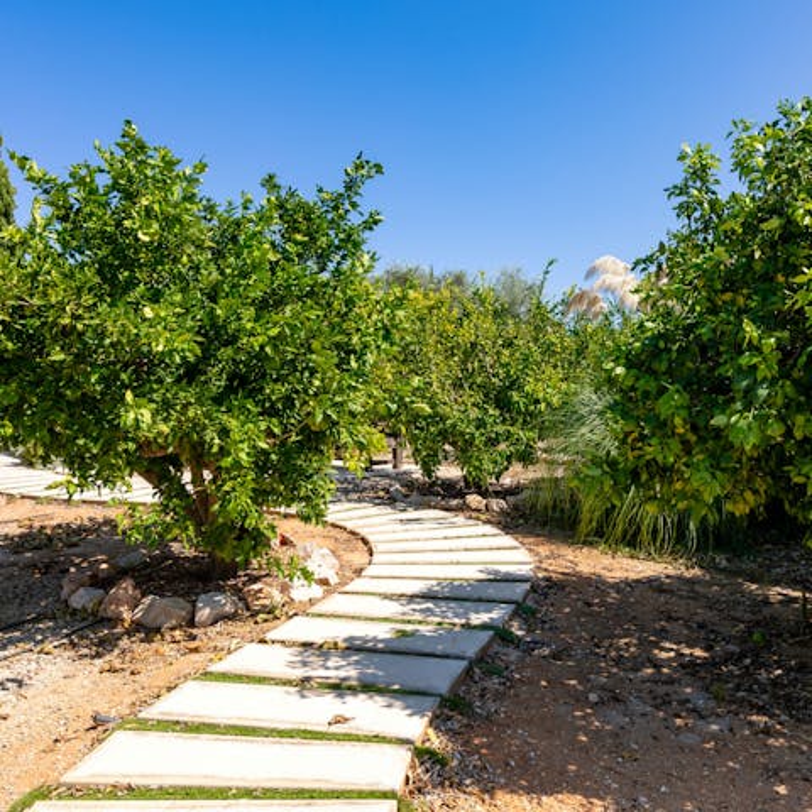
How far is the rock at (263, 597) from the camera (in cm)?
517.6
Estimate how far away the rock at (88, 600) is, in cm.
514.5
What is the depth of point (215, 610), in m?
4.840
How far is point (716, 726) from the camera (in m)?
3.371
